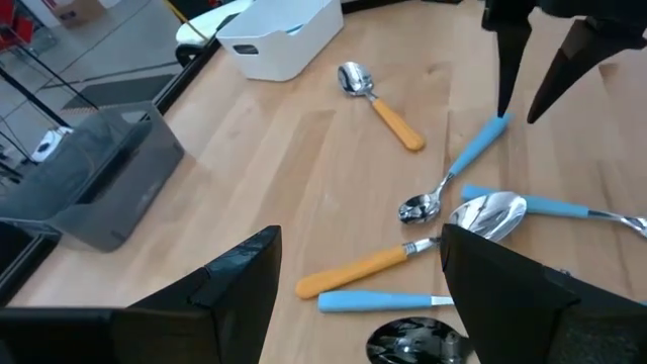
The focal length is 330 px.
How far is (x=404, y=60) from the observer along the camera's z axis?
450 mm

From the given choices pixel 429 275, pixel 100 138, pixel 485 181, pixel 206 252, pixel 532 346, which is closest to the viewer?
pixel 532 346

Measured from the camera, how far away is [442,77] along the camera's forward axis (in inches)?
15.70

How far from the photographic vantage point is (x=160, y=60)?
10.853 ft

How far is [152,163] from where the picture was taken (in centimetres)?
43.1

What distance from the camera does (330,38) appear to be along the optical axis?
0.554 meters

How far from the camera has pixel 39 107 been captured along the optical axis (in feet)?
8.519

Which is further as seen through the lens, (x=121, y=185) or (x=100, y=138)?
(x=100, y=138)

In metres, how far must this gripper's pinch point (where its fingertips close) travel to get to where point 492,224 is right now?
0.174

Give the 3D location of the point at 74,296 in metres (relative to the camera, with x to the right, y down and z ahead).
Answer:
(-0.284, 0.127, 0.366)

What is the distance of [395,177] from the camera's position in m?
0.324

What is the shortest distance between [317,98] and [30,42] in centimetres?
670.5

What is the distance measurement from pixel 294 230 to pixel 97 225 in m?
0.233

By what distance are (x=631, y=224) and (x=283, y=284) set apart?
26.2 centimetres

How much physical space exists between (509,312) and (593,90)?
34.6 cm

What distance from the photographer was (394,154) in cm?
34.3

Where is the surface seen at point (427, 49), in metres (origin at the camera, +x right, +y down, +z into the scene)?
(0.139, -0.187, 0.448)

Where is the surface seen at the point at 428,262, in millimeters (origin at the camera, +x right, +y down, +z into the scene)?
(80, 61, 258)

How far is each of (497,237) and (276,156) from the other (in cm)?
26.4

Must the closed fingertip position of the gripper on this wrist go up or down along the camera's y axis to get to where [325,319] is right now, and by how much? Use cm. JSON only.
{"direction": "down", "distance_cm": 8.6}

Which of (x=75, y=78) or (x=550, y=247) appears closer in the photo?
(x=550, y=247)

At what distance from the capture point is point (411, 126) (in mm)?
362

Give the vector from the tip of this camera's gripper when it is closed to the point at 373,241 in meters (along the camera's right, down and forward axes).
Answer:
(0.031, 0.030, 0.177)

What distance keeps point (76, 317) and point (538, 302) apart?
0.238 ft

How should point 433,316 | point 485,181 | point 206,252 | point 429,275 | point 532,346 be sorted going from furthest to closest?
point 206,252
point 485,181
point 429,275
point 433,316
point 532,346

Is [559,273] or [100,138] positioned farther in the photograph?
[100,138]

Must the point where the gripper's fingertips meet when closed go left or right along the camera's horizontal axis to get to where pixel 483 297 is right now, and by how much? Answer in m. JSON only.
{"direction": "right", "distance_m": 0.028}
